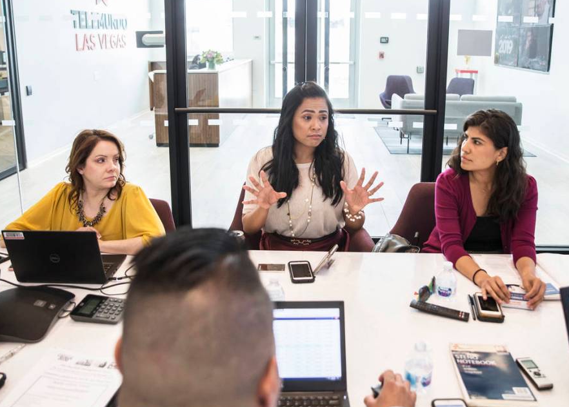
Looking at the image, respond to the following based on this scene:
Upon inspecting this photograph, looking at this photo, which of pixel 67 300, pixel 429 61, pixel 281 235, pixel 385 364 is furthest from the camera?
pixel 429 61

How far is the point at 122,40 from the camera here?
4.01 metres

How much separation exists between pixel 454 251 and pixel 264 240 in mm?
878

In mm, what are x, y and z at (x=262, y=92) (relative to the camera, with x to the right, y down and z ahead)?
(-149, -742, 3873)

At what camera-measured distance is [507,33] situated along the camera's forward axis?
3662mm

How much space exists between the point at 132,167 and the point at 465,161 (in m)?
2.59

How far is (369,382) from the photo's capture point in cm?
148

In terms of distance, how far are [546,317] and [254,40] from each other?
271 cm

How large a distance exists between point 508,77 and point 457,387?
9.36 feet

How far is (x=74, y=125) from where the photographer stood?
14.2ft

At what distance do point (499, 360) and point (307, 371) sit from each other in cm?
54

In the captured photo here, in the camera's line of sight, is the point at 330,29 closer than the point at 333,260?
No

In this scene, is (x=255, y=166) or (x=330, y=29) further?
(x=330, y=29)

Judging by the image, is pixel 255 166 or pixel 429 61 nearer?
pixel 255 166

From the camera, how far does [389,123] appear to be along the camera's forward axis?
3.81 meters

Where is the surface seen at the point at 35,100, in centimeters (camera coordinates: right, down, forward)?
(-185, -77, 431)

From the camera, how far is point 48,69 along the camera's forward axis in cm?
430

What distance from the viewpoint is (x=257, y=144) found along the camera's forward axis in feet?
13.4

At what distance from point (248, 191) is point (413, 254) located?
2.46 feet

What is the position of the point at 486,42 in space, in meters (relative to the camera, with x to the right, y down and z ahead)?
(1.27, -1.01, 3.64)

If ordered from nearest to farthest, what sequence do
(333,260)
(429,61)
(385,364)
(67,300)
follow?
(385,364), (67,300), (333,260), (429,61)

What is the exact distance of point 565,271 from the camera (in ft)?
7.31

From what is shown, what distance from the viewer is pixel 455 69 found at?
12.0 ft
